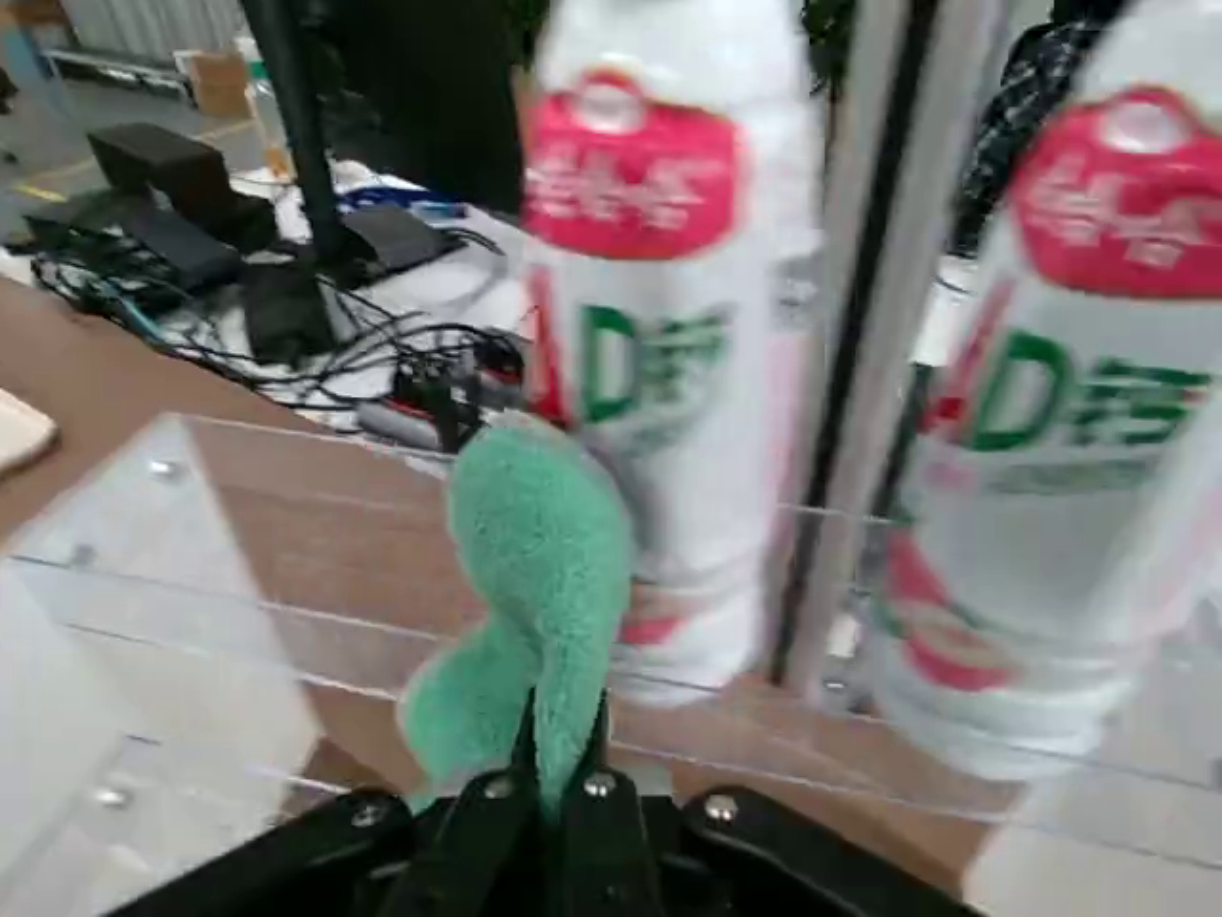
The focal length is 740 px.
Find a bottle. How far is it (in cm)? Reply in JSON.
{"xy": [673, 176], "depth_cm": 12.3}
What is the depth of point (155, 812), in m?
0.28
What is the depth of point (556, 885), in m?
0.11
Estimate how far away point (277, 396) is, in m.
0.68
